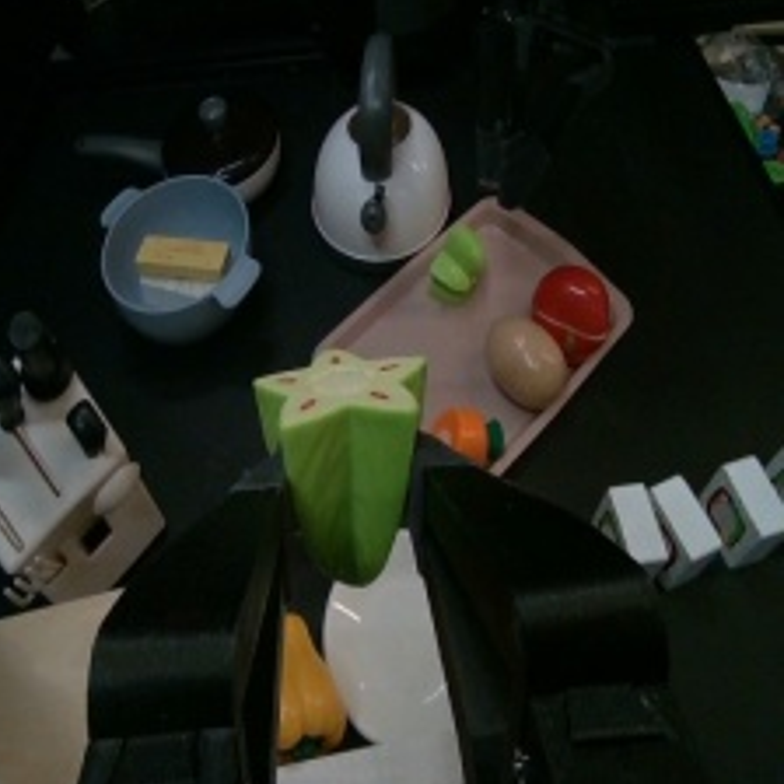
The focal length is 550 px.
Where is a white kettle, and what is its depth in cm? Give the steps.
Location: (379, 176)
Edge pixels: (323, 148), (439, 148)
Size in the image = 439 − 323 = 116 px
Actual size ≈ 9.8 cm
Distance = focal length × actual size / size in the image = 550 × 9.8 / 116 = 46.5 cm
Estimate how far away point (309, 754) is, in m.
0.28
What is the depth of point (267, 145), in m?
0.50
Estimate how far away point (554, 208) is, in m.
0.49
